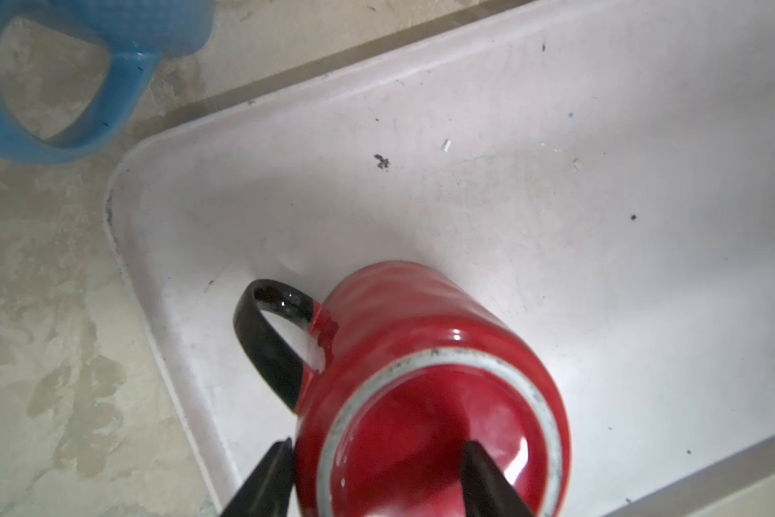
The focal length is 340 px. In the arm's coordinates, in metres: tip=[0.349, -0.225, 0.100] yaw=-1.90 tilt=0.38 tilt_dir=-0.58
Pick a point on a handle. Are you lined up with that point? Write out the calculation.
Handle: pixel (268, 339)
Going straight down, the gripper lands at: (381, 426)
Offset right in the picture ≈ -0.035 m
Offset up in the picture ≈ 0.018 m
Picture right, in the arm's axes = (cos(yaw), sin(yaw)) = (cos(-1.90), sin(-1.90)) = (-0.323, -0.946)
Picture up, in the arm's axes = (-sin(yaw), cos(yaw)) = (0.946, -0.323)
Move = offset right × picture right + offset up × picture up = -0.035 × (-0.323, -0.946) + 0.018 × (0.946, -0.323) = (0.028, 0.027) m
New position = tip + move = (0.349, -0.225) + (0.028, 0.027) = (0.377, -0.198) m
Length of the move = √(0.028² + 0.027²) = 0.039 m
Lined up (within 0.02 m)? 0.039 ≥ 0.02, so no
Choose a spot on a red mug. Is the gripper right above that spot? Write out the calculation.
Red mug: pixel (426, 379)
Going straight down, the gripper lands at: (381, 426)
Offset right in the picture ≈ 0.010 m
Offset up in the picture ≈ 0.016 m
Picture right, in the arm's axes = (cos(yaw), sin(yaw)) = (cos(-1.90), sin(-1.90)) = (-0.323, -0.946)
Picture up, in the arm's axes = (-sin(yaw), cos(yaw)) = (0.946, -0.323)
Move = offset right × picture right + offset up × picture up = 0.010 × (-0.323, -0.946) + 0.016 × (0.946, -0.323) = (0.012, -0.015) m
New position = tip + move = (0.349, -0.225) + (0.012, -0.015) = (0.361, -0.240) m
Length of the move = √(0.012² + (-0.015)²) = 0.019 m
Lined up (within 0.02 m)? 0.019 < 0.02, so yes
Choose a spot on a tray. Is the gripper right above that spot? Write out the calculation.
Tray: pixel (641, 200)
Going straight down, the gripper lands at: (381, 426)
Offset right in the picture ≈ 0.139 m
Offset up in the picture ≈ 0.058 m
Picture right, in the arm's axes = (cos(yaw), sin(yaw)) = (cos(-1.90), sin(-1.90)) = (-0.323, -0.946)
Picture up, in the arm's axes = (-sin(yaw), cos(yaw)) = (0.946, -0.323)
Move = offset right × picture right + offset up × picture up = 0.139 × (-0.323, -0.946) + 0.058 × (0.946, -0.323) = (0.010, -0.150) m
New position = tip + move = (0.349, -0.225) + (0.010, -0.150) = (0.359, -0.375) m
Length of the move = √(0.010² + (-0.150)²) = 0.150 m
Lined up (within 0.02 m)? 0.150 ≥ 0.02, so no
